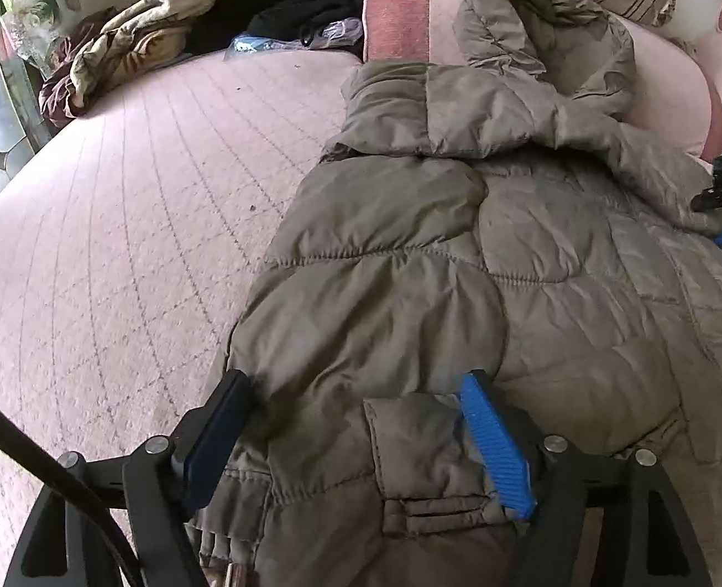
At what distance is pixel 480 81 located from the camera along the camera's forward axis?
22.6 centimetres

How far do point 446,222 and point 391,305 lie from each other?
0.065m

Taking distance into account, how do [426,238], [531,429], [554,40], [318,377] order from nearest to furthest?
1. [531,429]
2. [318,377]
3. [426,238]
4. [554,40]

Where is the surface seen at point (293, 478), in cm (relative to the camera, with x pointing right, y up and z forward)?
(-2.3, -6.3, 10.3)

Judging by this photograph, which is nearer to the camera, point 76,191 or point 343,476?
point 343,476

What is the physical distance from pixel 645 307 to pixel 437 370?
0.474ft

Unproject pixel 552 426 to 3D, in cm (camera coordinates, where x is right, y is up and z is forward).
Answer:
(7.4, -5.2, 10.9)

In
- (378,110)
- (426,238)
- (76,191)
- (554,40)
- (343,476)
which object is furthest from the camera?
(554,40)

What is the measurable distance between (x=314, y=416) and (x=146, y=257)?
15.6cm

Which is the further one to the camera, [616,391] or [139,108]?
[139,108]

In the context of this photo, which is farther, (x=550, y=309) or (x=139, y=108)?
(x=139, y=108)

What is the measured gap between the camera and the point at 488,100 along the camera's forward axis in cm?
21.2

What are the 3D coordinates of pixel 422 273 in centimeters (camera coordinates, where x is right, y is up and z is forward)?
(2.9, 0.9, 15.8)

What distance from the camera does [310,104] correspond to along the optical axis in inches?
13.54

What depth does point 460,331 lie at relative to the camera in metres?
0.141

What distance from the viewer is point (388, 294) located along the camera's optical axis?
0.150 m

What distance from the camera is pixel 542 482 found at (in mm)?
60

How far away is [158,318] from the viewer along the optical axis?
158 mm

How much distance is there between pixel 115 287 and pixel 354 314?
0.152 meters

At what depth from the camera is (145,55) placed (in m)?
0.421

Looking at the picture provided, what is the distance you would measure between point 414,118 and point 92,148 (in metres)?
0.410

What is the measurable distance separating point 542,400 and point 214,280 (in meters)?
0.170

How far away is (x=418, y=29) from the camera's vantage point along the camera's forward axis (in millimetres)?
413
